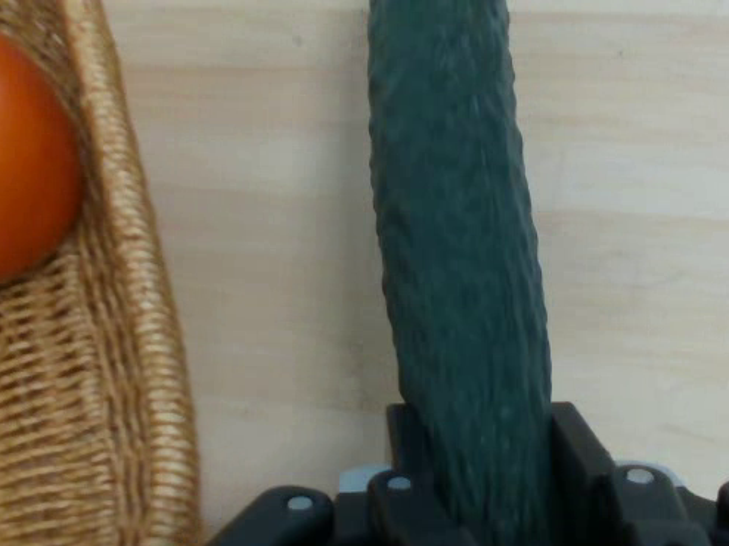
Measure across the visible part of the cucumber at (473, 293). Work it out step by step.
Physical size ≈ 3.3 cm
Edges: (387, 305), (543, 285)
Size in pixels = sqrt((543 - 387)^2 + (305 - 285)^2) = 157 px
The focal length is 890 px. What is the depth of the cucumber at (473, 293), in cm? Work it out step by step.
Distance from the camera = focal length * physical size / size in pixels = 890 * 3.3 / 157 = 18.7 cm
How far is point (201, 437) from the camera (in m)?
0.282
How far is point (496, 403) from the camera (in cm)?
17.5
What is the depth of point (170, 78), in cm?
32.2
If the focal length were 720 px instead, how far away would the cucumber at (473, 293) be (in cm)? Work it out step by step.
Distance from the camera = focal length * physical size / size in pixels = 720 * 3.3 / 157 = 15.1 cm
